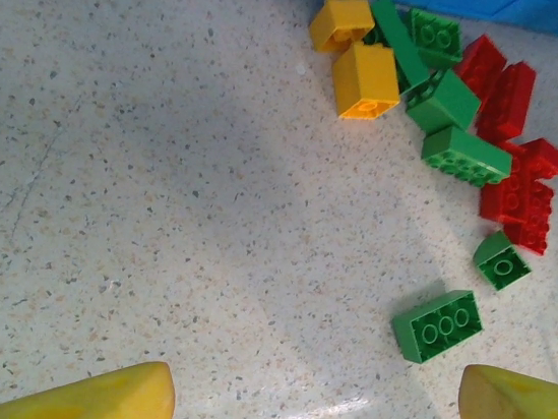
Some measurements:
in gripper-cam coordinates, is the yellow lego at 345,20 an up move or a down move?
=> up
how far forward along the gripper's axis is the green brick at 433,326 relative to the finger tips
In m, please.
=> 0.152 m
Determine the left-right offset of the green brick at 433,326 from the fingertips. In m, please.
=> 0.082 m to the right
From the jaws, how far left or right is the yellow lego at 345,20 (m)?
=> 0.017 m to the right
Is the yellow lego at 345,20 still farther away than 0.5 m along the line the tool tip is pointing?
=> no
